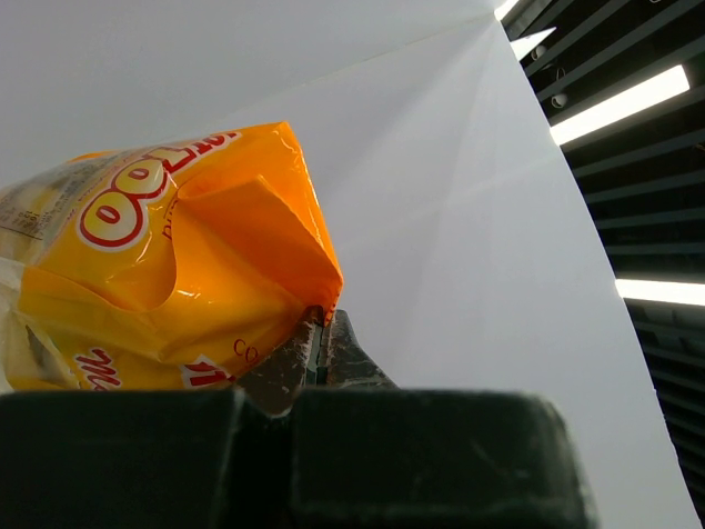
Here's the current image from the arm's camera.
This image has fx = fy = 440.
> Estimate the camera's range to the orange snack packet at (164, 287).
102 millimeters
> In this picture, how far from the camera is the spot at (209, 291)?
107 millimeters
> What's the straight distance from the spot at (19, 99) over to the orange snack packet at (164, 287)?
458 millimeters
> Please tell me the depth of the spot at (19, 99) as seen from the camera.
420 millimeters
> The spot at (421, 133): more than 300 millimeters from the lens or not? Return a boolean.
true
